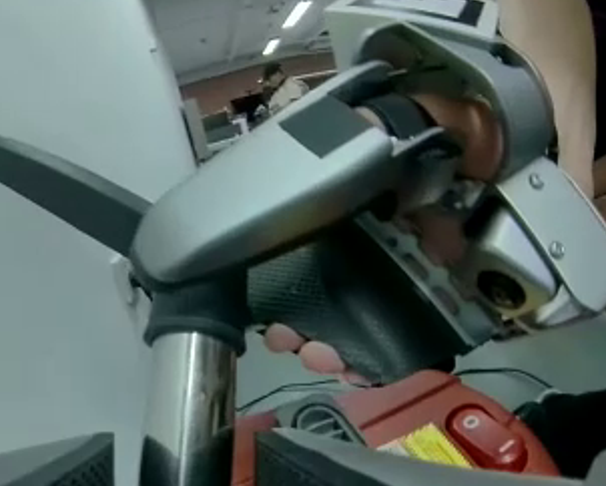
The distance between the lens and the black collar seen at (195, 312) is 11 centimetres.
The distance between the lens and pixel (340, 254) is 15 centimetres.
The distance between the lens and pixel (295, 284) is 14 centimetres.
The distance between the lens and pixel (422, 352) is 15 centimetres.
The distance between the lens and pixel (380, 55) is 14 centimetres.
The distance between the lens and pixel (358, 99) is 13 centimetres.
